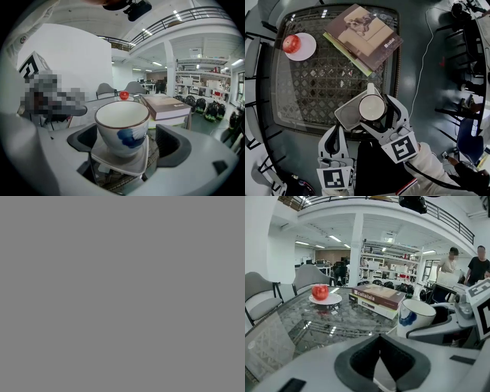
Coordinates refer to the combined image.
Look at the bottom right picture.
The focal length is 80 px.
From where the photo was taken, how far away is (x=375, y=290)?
0.366 m

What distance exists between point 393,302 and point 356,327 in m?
0.154

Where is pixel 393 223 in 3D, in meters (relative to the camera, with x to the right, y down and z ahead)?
(0.857, -2.627, 2.268)

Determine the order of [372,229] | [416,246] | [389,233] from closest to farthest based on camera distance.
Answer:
[389,233]
[372,229]
[416,246]

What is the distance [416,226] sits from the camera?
176.1 centimetres

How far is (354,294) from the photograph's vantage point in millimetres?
381

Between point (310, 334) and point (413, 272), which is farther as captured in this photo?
point (413, 272)

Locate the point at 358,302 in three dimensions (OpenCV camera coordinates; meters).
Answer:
(-0.042, 0.038, 0.356)

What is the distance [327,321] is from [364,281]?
5.734ft

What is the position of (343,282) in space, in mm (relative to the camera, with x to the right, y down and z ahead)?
(-872, -419, 2857)

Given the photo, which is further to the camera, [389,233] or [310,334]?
[389,233]

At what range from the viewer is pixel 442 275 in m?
0.898

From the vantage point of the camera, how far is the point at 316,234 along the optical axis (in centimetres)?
356.5

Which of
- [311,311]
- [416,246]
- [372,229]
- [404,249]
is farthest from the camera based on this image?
[416,246]

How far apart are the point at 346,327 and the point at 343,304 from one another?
0.484 feet

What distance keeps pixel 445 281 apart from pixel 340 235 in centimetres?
542.2

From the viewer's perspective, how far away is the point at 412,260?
85.67 inches

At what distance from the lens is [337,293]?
18.78 inches

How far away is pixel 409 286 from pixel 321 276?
230.1cm

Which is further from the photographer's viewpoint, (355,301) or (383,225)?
(383,225)

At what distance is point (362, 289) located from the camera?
372 mm

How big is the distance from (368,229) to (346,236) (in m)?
1.907

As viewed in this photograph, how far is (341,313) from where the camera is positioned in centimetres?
30.3
